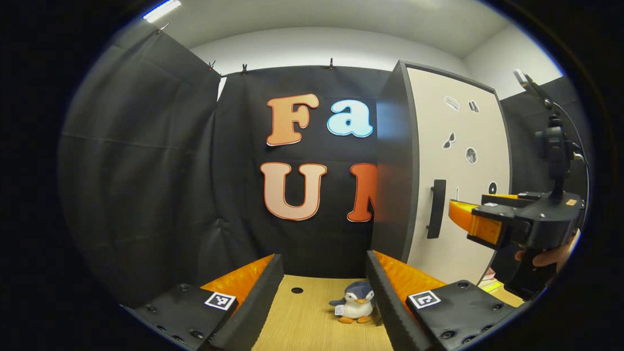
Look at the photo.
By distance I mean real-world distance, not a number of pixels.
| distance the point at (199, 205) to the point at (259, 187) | 342 mm |
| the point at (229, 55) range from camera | 966 mm |
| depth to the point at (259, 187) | 915 mm |
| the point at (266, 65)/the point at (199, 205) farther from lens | the point at (266, 65) |
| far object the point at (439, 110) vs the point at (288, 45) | the point at (288, 45) |
